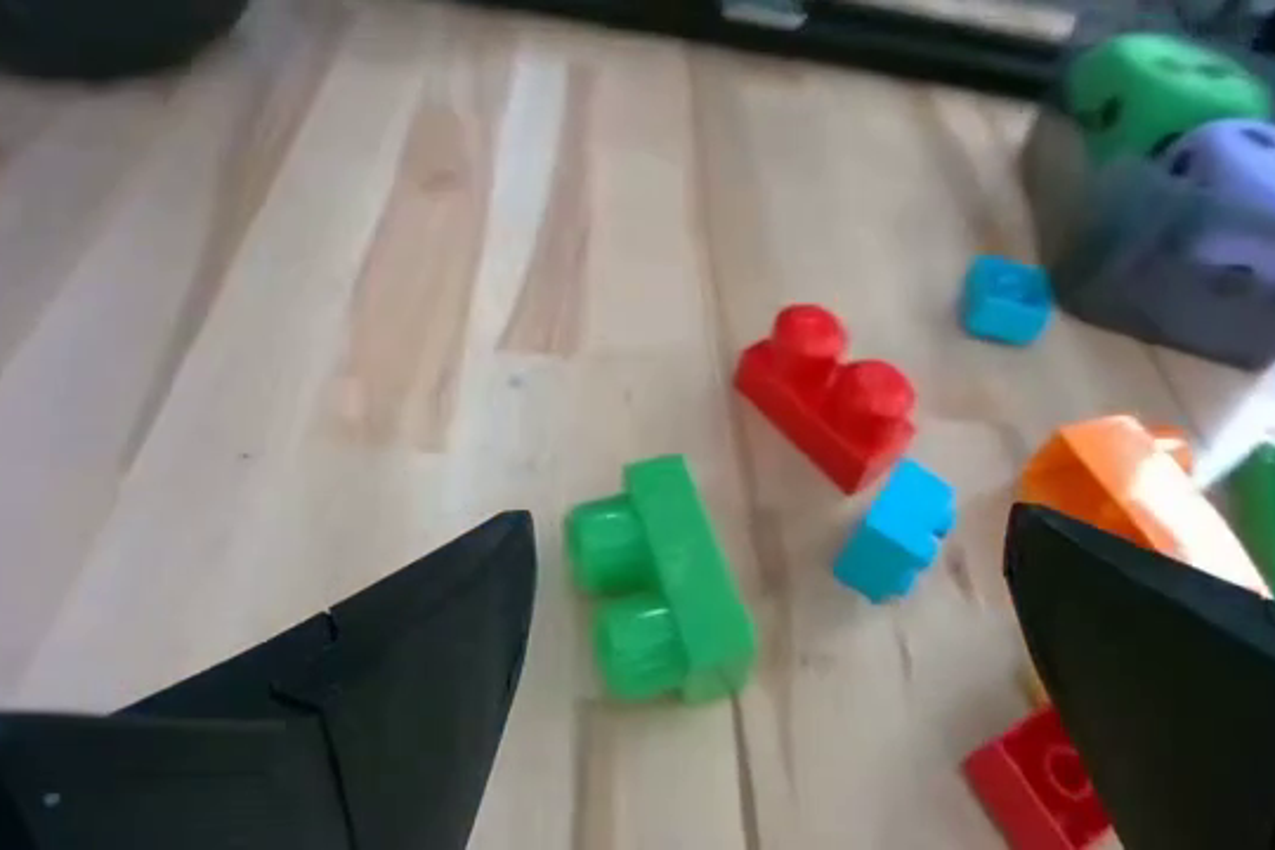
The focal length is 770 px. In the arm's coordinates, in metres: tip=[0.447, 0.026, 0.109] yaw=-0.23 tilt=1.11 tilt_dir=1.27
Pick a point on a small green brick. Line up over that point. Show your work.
Small green brick: pixel (676, 636)
Going straight down, the gripper lands at: (682, 804)
Error right in the image ≈ -0.006 m
Error up in the image ≈ 0.031 m
Image right, in the arm's axes = (cos(yaw), sin(yaw)) = (cos(-0.23), sin(-0.23)) = (0.974, -0.228)
Image up, in the arm's axes = (-sin(yaw), cos(yaw)) = (0.228, 0.974)
Move = error right × image right + error up × image up = -0.006 × (0.974, -0.228) + 0.031 × (0.228, 0.974) = (0.001, 0.032) m
Goal = tip + move = (0.447, 0.026) + (0.001, 0.032) = (0.448, 0.058) m
Distance to move = √(0.001² + 0.032²) = 0.032 m
Lined up already (within 0.02 m)? 0.032 ≥ 0.02, so no
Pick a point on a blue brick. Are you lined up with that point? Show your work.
Blue brick: pixel (886, 556)
Going straight down, the gripper lands at: (682, 804)
Error right in the image ≈ 0.057 m
Error up in the image ≈ 0.067 m
Image right, in the arm's axes = (cos(yaw), sin(yaw)) = (cos(-0.23), sin(-0.23)) = (0.974, -0.228)
Image up, in the arm's axes = (-sin(yaw), cos(yaw)) = (0.228, 0.974)
Move = error right × image right + error up × image up = 0.057 × (0.974, -0.228) + 0.067 × (0.228, 0.974) = (0.071, 0.052) m
Goal = tip + move = (0.447, 0.026) + (0.071, 0.052) = (0.518, 0.078) m
Distance to move = √(0.071² + 0.052²) = 0.088 m
Lined up (within 0.02 m)? 0.088 ≥ 0.02, so no
